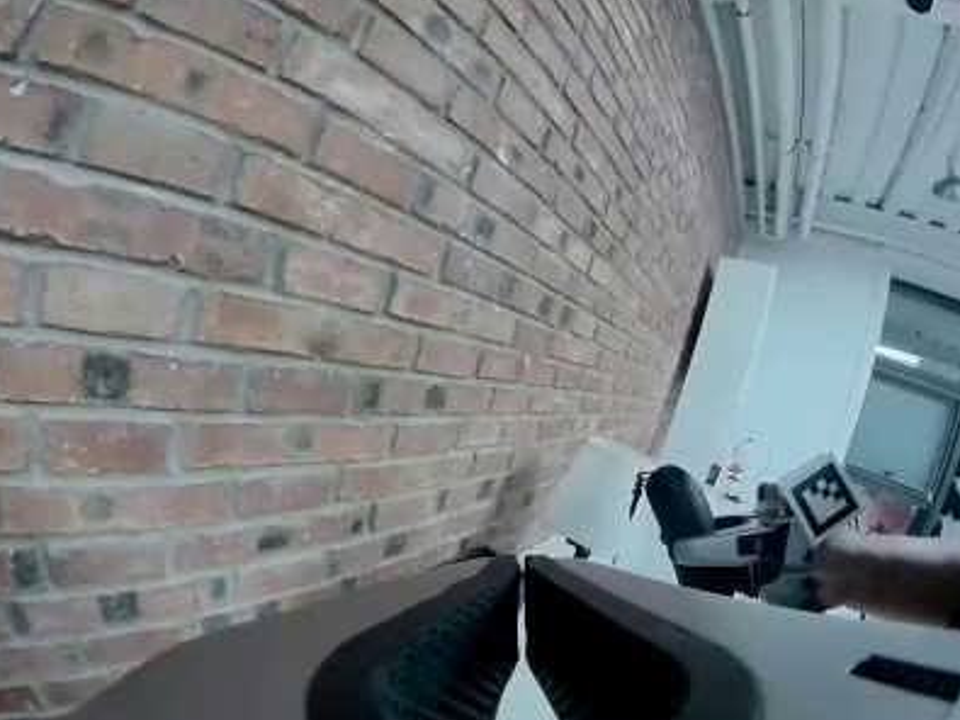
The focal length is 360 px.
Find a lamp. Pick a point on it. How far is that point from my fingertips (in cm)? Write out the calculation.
Where the fingertips would meet: at (541, 536), depth ≈ 11.0 cm
Lamp: at (589, 502), depth ≈ 64.5 cm
Forward = object depth − fingertip depth = 64.5 − 11.0 = 53.5 cm
Right of the fingertips ≈ 12.7 cm
Down from the fingertips ≈ 19.3 cm
Total distance = √(forward² + right² + down²) = √(53.5² + 12.7² + 19.3²) = 58.3 cm
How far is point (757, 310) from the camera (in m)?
1.50
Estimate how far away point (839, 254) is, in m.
2.14
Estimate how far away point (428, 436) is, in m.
0.51
